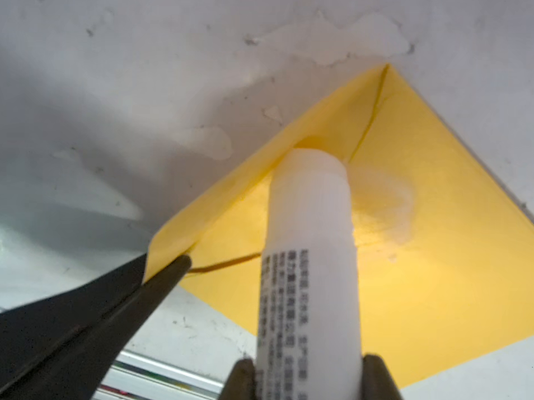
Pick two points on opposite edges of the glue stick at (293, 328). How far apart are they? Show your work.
True size ~ 2.3 cm
Opposite edges: (258, 328), (359, 328)
Size in pixels = 359 - 258 = 101 px
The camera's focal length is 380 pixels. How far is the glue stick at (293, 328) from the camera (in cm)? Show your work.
Depth = focal length * true size / size in pixels = 380 * 2.3 / 101 = 8.7 cm
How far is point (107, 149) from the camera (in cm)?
11.5
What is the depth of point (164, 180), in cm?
12.0
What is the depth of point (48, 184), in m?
0.126
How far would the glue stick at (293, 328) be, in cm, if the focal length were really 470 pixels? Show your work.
Depth = focal length * true size / size in pixels = 470 * 2.3 / 101 = 10.7 cm
